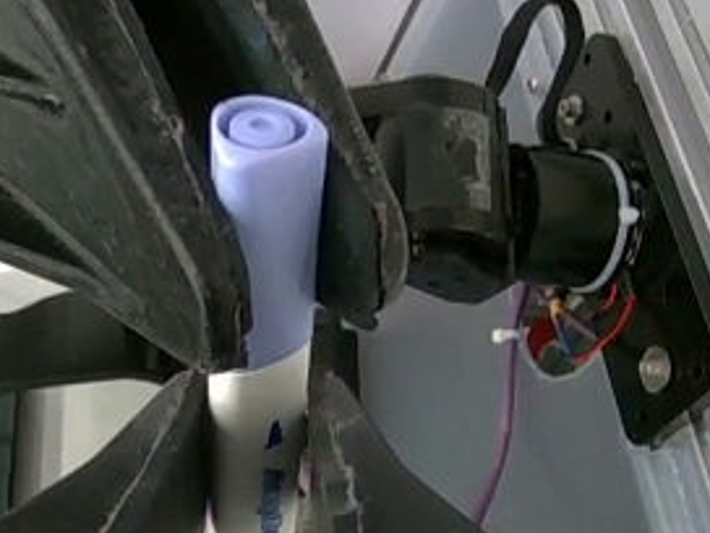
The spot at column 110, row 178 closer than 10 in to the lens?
yes
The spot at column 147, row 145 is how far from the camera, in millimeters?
106 mm
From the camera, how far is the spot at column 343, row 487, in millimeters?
99 mm
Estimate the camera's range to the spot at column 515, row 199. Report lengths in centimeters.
44.2 cm
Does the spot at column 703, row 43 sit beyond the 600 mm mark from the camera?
no
